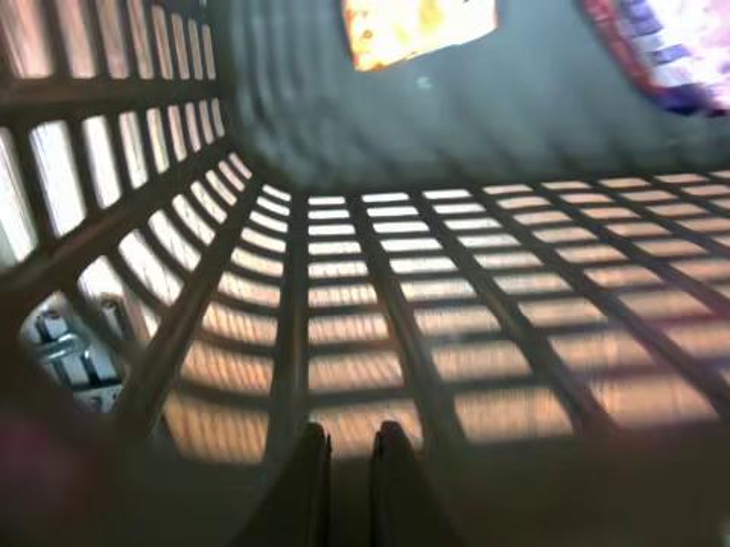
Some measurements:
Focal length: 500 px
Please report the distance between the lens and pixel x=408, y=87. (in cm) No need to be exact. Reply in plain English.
Roughly 30 centimeters.

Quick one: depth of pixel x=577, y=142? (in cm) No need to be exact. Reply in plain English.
Looks like 32 centimeters.

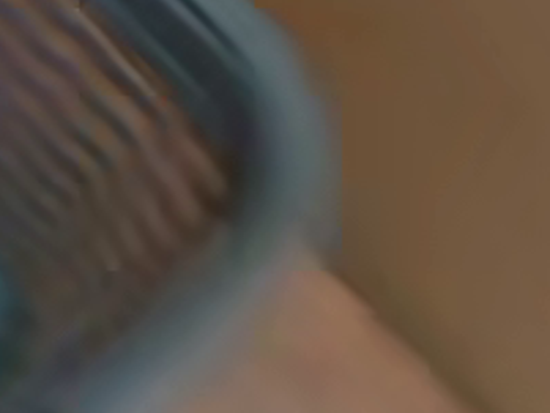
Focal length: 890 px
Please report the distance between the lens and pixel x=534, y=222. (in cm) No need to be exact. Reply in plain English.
Roughly 54 centimeters.

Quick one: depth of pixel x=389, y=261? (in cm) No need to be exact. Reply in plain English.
Looks like 62 centimeters.

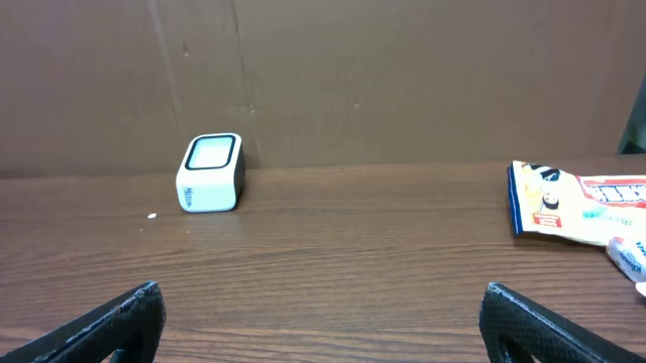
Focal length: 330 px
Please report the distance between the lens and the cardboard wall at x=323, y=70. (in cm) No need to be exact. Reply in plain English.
Roughly 57 centimeters.

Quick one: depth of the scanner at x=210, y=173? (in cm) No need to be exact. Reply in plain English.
Looks like 49 centimeters.

